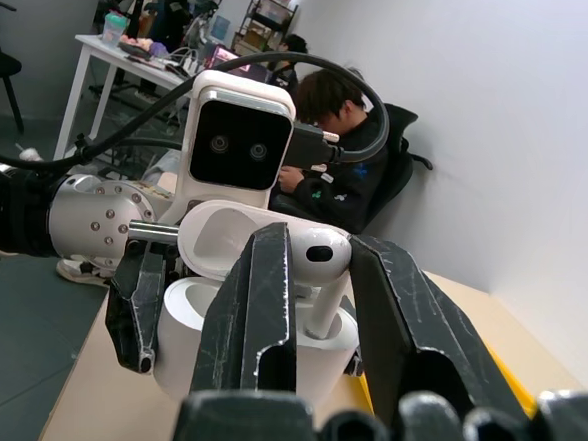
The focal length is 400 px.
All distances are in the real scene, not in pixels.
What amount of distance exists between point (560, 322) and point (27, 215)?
856mm

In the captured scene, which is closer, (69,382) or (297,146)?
(297,146)

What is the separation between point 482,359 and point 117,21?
1.852 meters

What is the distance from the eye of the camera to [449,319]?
6.6 centimetres

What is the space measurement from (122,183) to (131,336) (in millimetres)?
151

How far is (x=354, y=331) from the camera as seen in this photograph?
120 mm

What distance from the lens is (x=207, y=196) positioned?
18.1 centimetres

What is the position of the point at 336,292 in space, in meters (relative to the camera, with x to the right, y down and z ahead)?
(0.012, 0.020, 0.108)

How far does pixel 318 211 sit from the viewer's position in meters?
1.191

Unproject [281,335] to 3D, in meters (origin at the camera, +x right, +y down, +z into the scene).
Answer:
(-0.002, 0.018, 0.060)

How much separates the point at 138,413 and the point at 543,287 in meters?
0.803

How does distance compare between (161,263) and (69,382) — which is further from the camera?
(69,382)

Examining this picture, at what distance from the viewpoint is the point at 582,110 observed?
83.7 cm

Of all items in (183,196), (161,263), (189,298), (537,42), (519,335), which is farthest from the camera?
(537,42)

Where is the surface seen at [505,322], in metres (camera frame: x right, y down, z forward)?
(0.422, 0.204, 0.788)

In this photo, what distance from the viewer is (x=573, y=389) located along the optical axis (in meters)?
0.637

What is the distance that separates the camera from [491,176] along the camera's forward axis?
102.5cm

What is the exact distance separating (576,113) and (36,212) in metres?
1.005

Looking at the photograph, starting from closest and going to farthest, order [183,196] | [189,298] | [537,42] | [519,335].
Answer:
[189,298] < [183,196] < [519,335] < [537,42]

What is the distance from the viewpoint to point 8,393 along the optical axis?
983mm

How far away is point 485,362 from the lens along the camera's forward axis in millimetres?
61

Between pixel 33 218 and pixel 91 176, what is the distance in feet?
0.138
